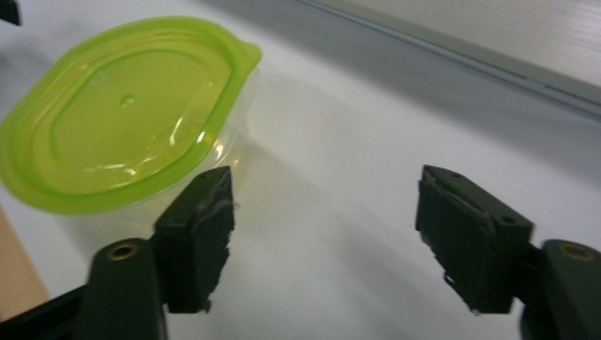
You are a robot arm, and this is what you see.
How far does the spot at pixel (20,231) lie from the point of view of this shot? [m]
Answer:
0.182
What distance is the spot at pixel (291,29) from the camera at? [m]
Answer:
0.231
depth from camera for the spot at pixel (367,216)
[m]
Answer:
0.150
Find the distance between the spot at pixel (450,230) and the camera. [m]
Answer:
0.081
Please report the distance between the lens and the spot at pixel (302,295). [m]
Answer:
0.137
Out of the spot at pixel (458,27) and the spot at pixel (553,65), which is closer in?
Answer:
spot at pixel (553,65)
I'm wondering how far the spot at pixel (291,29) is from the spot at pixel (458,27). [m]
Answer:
0.114
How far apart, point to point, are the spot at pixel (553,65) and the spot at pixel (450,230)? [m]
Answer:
0.138
